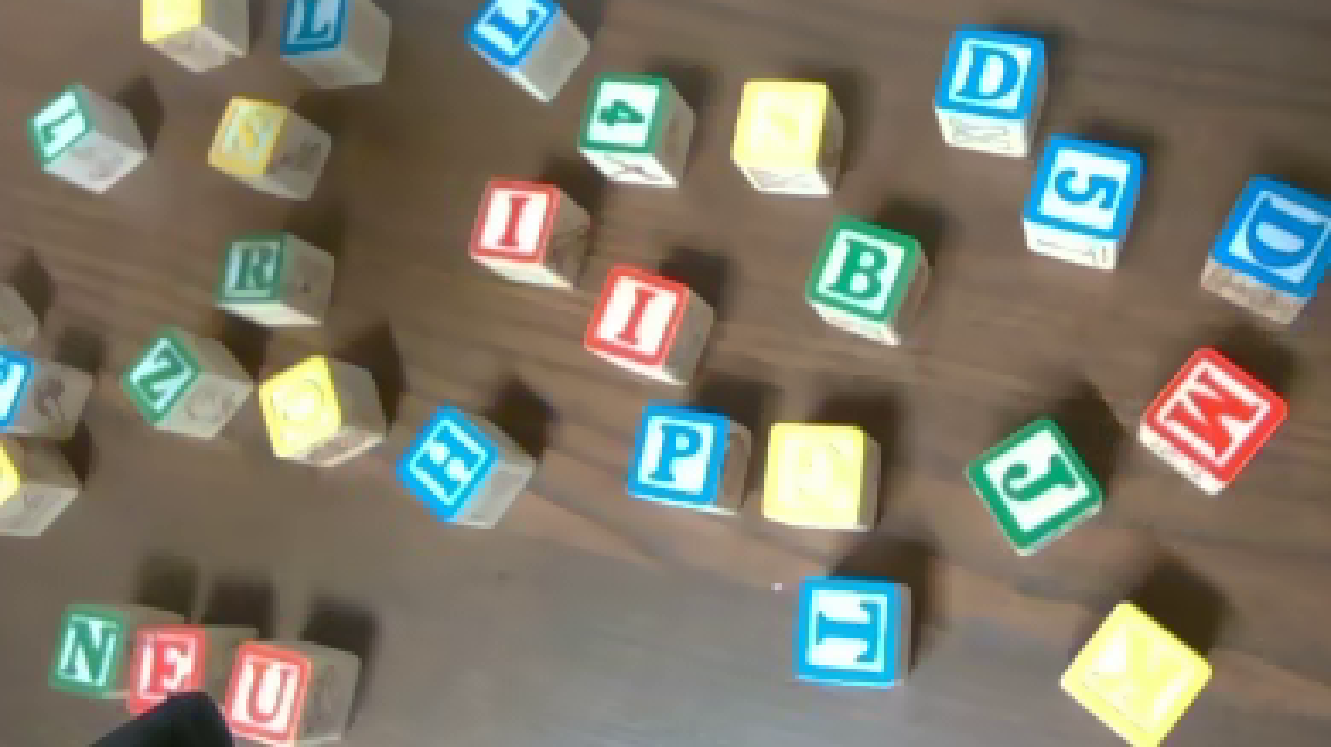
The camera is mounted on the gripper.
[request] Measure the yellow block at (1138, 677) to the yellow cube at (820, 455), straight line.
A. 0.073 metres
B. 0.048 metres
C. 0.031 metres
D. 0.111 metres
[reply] D
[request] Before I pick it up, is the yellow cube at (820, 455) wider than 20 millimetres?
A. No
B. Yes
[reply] B
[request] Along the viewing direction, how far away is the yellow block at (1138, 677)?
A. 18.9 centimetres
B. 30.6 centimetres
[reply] B
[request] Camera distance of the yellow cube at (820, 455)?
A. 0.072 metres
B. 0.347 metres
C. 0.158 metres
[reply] B
